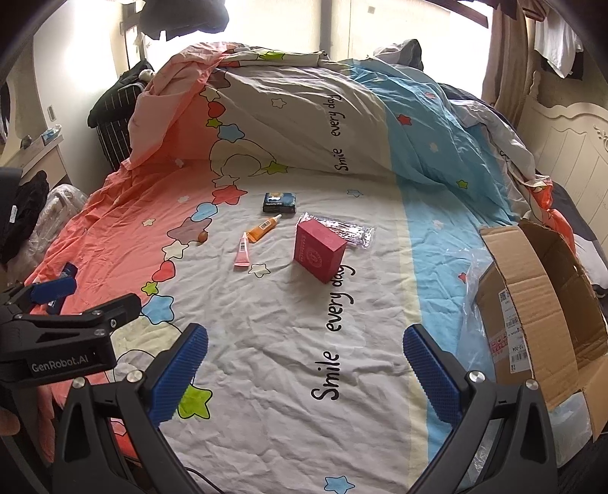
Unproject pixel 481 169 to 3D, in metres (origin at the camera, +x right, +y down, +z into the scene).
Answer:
(0.450, -0.230, 0.433)

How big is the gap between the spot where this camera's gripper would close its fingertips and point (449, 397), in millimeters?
86

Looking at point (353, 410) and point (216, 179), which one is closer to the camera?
point (353, 410)

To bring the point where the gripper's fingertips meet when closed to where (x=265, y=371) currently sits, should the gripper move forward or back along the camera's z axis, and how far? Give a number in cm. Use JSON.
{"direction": "forward", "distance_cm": 13.4}

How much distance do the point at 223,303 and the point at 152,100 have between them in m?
0.548

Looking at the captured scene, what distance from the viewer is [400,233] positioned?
421mm

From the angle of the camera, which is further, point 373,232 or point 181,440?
point 373,232

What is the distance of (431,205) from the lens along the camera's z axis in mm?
481

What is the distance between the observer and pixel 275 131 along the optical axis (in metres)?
0.481

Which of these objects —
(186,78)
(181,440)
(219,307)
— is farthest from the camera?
(186,78)

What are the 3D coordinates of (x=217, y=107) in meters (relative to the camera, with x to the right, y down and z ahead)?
(-0.212, -0.372, 0.452)

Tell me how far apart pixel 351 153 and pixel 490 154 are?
1.388 feet

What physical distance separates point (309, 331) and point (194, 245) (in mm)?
259

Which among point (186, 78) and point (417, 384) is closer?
point (417, 384)

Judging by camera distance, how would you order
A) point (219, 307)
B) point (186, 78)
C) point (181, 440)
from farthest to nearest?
point (186, 78) → point (219, 307) → point (181, 440)

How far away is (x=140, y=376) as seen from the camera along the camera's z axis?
0.065m

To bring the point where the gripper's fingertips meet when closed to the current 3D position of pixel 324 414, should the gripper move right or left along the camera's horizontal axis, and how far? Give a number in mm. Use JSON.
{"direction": "right", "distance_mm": 22}

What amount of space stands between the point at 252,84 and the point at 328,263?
0.467 m

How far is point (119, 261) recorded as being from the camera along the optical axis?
1.200 feet

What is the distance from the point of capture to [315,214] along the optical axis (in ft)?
1.463

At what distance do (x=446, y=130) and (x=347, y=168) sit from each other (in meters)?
0.276

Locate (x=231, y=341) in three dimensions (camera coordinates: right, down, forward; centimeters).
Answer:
(-9.7, 10.9, 28.6)

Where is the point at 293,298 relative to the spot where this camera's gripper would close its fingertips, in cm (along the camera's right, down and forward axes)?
(-1.8, 1.9, 20.1)

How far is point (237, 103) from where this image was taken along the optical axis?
44.8 centimetres

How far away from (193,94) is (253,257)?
44.2 cm

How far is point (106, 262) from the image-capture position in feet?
1.192

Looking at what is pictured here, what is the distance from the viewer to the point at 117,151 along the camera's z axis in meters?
0.711
